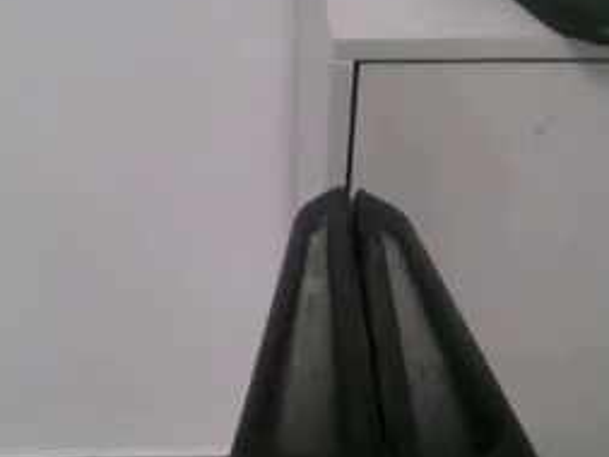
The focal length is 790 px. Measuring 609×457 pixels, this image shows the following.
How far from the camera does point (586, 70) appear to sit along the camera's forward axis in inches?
11.08

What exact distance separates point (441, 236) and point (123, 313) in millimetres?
421

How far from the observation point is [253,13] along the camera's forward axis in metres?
0.515

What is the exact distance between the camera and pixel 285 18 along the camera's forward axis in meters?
0.516

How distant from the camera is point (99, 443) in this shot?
2.623 feet

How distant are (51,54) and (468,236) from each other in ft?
1.095

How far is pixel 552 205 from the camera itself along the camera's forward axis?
1.053 ft

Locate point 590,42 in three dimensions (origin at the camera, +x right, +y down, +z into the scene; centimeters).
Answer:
(9.5, -6.2, 26.7)

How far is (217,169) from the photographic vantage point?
0.590 metres

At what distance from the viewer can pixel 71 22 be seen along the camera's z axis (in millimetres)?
514

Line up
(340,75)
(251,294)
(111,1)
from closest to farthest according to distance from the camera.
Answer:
(340,75) < (111,1) < (251,294)

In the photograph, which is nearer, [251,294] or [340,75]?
[340,75]

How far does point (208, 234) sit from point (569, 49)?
398 millimetres

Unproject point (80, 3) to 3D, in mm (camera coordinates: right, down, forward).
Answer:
(-145, -145, 507)

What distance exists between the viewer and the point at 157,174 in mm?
590

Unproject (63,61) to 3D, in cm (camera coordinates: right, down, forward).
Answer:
(-16.4, -11.3, 53.0)

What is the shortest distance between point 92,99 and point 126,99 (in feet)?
0.077

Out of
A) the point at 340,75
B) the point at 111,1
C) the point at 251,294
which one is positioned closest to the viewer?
the point at 340,75

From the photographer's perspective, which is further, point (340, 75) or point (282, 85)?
point (282, 85)

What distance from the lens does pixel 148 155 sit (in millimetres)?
579

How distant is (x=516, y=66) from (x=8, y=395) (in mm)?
628

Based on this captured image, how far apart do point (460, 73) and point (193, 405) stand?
0.567 metres

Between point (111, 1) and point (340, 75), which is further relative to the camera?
point (111, 1)
